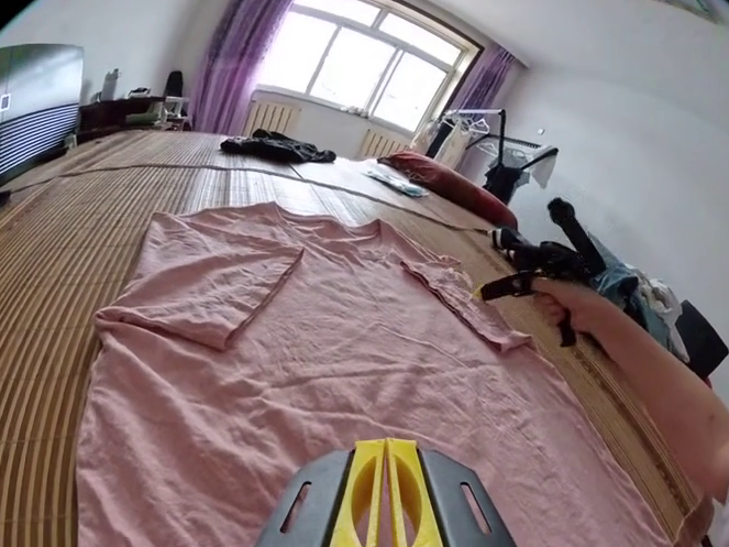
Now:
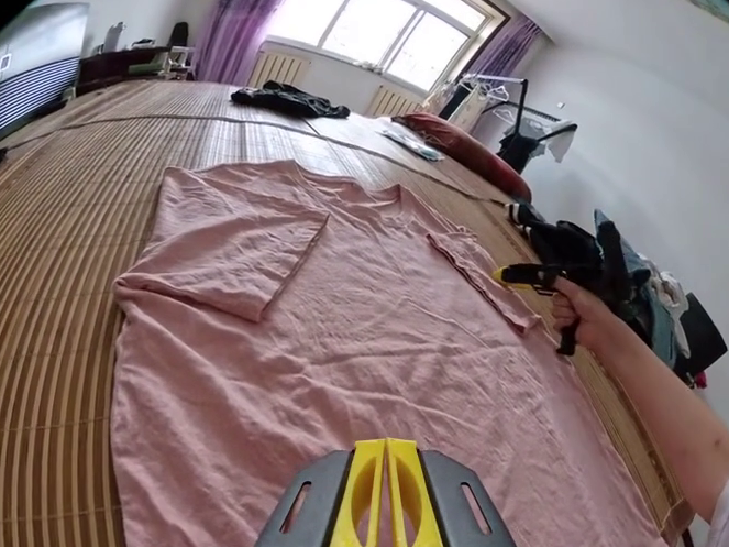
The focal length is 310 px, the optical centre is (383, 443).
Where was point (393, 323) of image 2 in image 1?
[361, 346]
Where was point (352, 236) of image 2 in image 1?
[326, 268]
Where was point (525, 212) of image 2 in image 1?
[508, 237]
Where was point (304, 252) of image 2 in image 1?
[275, 285]
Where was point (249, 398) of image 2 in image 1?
[205, 419]
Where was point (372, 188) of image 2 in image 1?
[351, 225]
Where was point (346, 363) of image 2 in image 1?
[308, 385]
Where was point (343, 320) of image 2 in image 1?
[309, 345]
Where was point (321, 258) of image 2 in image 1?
[293, 289]
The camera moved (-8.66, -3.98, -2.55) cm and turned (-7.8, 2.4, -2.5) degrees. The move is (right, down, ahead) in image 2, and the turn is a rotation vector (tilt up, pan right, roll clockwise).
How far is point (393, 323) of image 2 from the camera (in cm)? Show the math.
Same point in image 1: (361, 346)
Lens distortion: small
With the camera's turn undone = (361, 346) rotated by (7.8, -2.4, 2.5) degrees = (352, 296)
Parallax in x = 352 - 393 = -41 px
Pixels from centre = 352 - 383 = -31 px
Depth = (focal length · move right - pixels from centre · move ahead) / parallax = (310 · (-8.66) - (-31) · (-2.55)) / (-41) = (-2684.6 - 79.05) / (-41) = -2763.65 / (-41) = 67.4 cm
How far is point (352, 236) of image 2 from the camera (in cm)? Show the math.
Same point in image 1: (326, 268)
Lens distortion: too large to triangulate
Depth by eye ≈ 75.5 cm
